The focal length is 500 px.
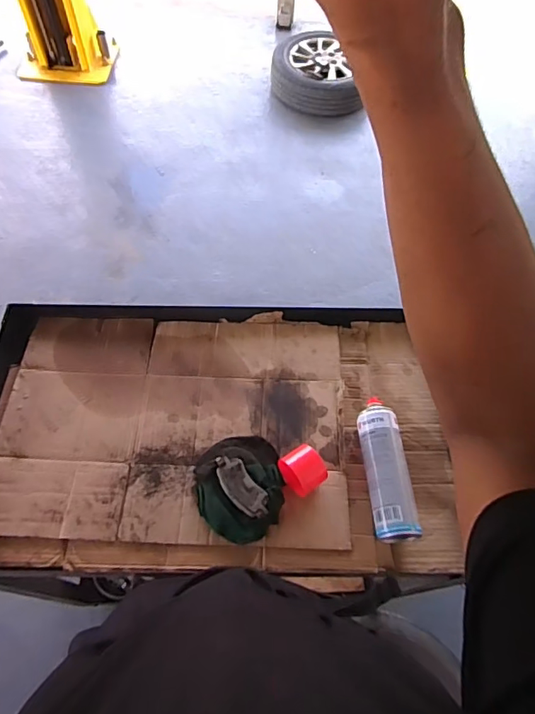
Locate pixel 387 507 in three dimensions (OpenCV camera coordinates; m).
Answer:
(0.177, 0.220, 0.754)

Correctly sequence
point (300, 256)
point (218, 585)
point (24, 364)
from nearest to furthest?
point (218, 585), point (24, 364), point (300, 256)

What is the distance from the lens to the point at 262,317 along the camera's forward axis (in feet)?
3.115

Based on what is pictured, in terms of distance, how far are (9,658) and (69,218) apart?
5.307ft

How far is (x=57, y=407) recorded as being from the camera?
2.813 feet

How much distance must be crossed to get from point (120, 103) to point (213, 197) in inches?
34.87

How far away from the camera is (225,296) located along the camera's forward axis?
1945mm

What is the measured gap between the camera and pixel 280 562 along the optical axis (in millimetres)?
760

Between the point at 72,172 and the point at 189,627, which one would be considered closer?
the point at 189,627

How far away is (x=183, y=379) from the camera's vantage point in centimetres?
89.6

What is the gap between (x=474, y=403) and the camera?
1.026 feet

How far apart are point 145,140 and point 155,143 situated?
59mm

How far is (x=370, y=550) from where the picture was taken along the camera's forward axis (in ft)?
2.506

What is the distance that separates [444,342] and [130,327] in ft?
2.490

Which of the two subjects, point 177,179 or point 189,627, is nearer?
point 189,627

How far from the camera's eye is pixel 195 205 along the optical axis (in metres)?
2.161

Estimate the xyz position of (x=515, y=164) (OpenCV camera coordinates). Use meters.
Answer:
(1.171, -0.910, 2.300)

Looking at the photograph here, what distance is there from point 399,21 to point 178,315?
831 millimetres

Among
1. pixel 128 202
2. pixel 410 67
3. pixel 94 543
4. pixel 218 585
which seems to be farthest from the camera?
pixel 128 202

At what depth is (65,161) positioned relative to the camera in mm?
2322

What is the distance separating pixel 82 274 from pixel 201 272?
485 mm

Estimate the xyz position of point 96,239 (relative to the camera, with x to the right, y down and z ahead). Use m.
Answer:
(-0.726, -0.500, 2.066)

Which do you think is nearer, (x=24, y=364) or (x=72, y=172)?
(x=24, y=364)
